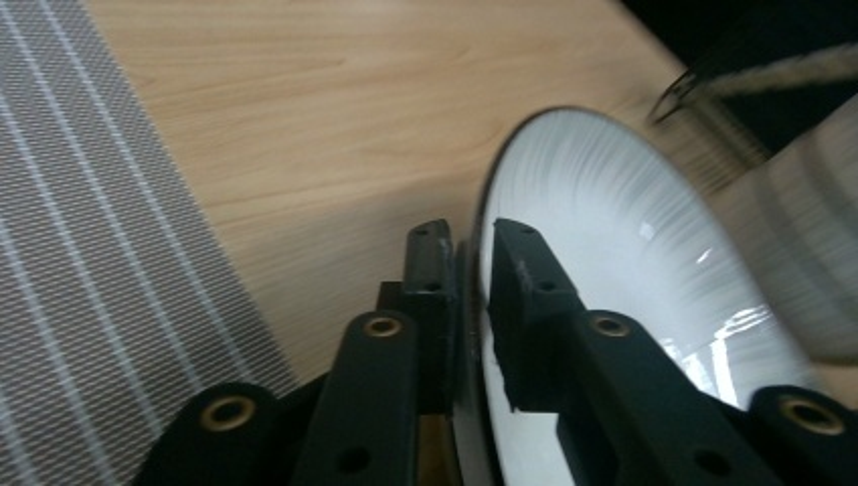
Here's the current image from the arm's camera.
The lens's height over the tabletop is 142 millimetres.
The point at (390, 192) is 0 millimetres above the tabletop.
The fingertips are 57 millimetres off the tabletop.
